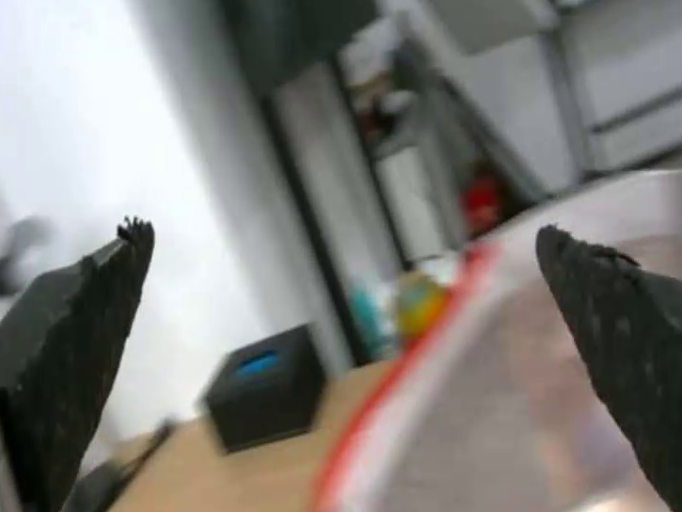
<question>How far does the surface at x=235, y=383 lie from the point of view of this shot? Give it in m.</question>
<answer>0.828 m</answer>
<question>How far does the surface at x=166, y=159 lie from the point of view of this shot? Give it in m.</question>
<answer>0.809 m</answer>
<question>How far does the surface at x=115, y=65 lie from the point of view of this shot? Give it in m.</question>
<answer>0.766 m</answer>
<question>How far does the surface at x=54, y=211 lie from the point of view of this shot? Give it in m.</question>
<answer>0.924 m</answer>
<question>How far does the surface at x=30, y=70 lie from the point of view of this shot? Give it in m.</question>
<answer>0.813 m</answer>
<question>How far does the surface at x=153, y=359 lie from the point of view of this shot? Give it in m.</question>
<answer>0.992 m</answer>
